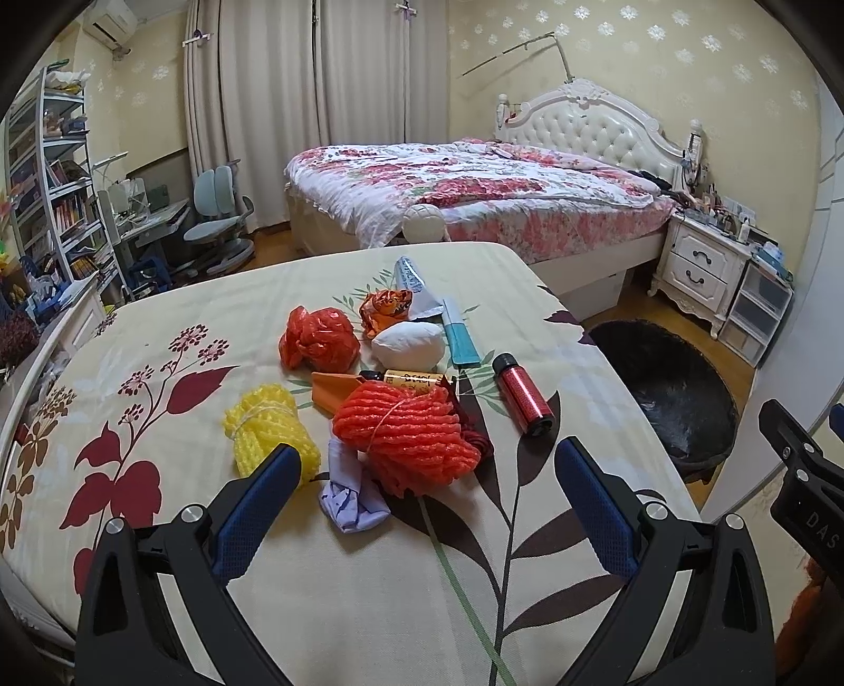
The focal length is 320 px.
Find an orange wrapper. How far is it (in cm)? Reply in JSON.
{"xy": [385, 311], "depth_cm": 28.2}
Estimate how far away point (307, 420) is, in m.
0.228
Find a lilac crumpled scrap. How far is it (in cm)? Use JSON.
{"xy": [351, 499], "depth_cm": 16.4}
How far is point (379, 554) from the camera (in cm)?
15.4
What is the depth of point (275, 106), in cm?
189.2
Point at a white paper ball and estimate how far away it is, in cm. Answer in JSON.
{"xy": [406, 344], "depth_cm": 24.2}
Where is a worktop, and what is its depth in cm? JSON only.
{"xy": [198, 475], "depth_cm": 18.4}
